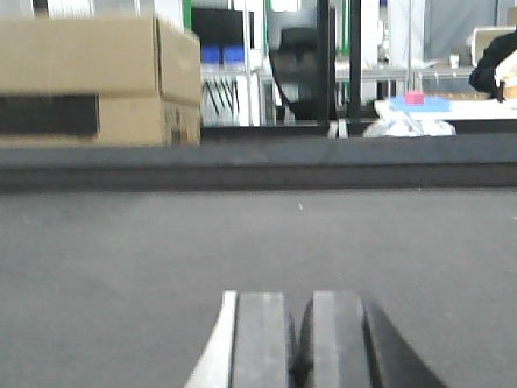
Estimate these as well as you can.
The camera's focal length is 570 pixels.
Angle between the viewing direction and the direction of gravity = 74 deg
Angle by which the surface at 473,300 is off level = 0 deg
